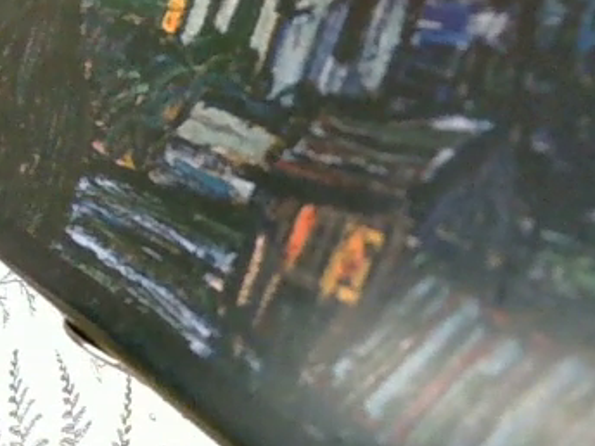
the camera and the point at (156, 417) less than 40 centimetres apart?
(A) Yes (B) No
A
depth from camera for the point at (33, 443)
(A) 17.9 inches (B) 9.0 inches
B
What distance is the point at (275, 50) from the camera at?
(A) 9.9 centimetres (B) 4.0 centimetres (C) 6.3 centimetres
C
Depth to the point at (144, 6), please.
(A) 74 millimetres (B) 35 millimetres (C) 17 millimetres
A
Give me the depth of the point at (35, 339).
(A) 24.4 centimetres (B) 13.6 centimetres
A
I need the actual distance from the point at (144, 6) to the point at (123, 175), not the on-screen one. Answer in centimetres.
1.9 centimetres
